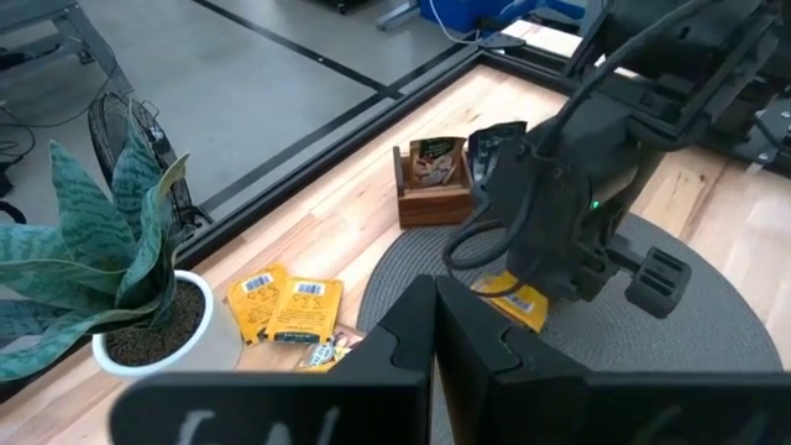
- Need the left-right offset of the yellow tea packet located at [256, 289] wrt the fingertips. Answer in inches. Use a full sentence.
- Lining my fingers up with the yellow tea packet located at [256, 289] takes a sideways move of 6.2 in left.
- How much approach distance remains between the fingertips and the yellow tea packet located at [256, 289] in inches? Use a full sentence.
- The along-axis distance from the fingertips to the yellow tea packet located at [256, 289] works out to 10.5 in.
